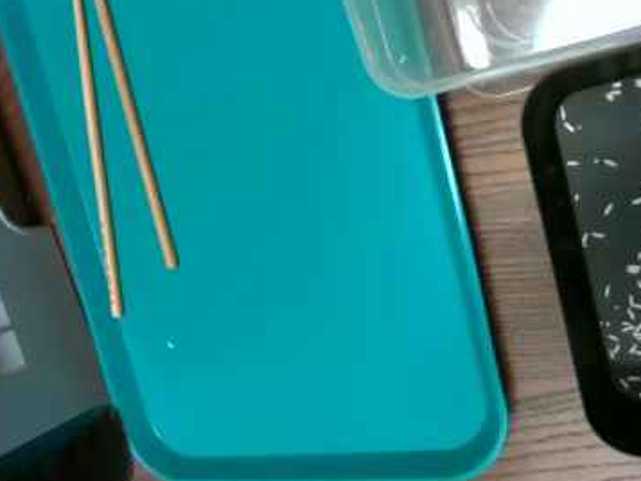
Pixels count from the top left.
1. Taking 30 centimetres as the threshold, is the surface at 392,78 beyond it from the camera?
No.
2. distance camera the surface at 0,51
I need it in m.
About 0.470 metres from the camera.
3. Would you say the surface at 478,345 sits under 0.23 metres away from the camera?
No.
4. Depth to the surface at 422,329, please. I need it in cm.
I'd estimate 34.3 centimetres.
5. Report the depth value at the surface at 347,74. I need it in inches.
Depth: 13.1 inches.
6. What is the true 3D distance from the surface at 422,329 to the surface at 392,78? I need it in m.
roughly 0.175 metres
